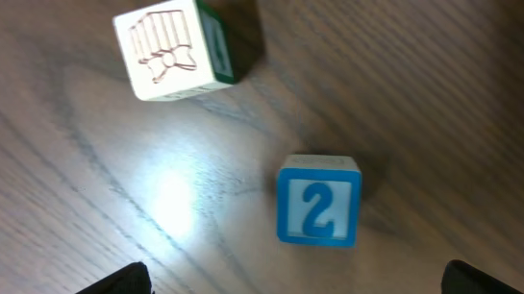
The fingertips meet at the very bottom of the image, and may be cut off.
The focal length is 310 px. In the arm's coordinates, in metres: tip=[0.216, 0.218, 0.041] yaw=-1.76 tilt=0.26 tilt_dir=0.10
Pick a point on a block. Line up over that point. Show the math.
Block: pixel (170, 34)
Where the gripper would land: (296, 254)
Error right in the image ≈ -0.043 m
Error up in the image ≈ 0.078 m
Image right, in the arm's axes = (cos(yaw), sin(yaw)) = (cos(-1.76), sin(-1.76)) = (-0.188, -0.982)
Image up, in the arm's axes = (-sin(yaw), cos(yaw)) = (0.982, -0.188)
Move = error right * image right + error up * image up = -0.043 * (-0.188, -0.982) + 0.078 * (0.982, -0.188) = (0.085, 0.028) m
Target = tip + move = (0.216, 0.218) + (0.085, 0.028) = (0.301, 0.246) m
Distance to move = sqrt(0.085^2 + 0.028^2) = 0.089 m
Lined up before moving (within 0.02 m)? 0.089 >= 0.02, so no
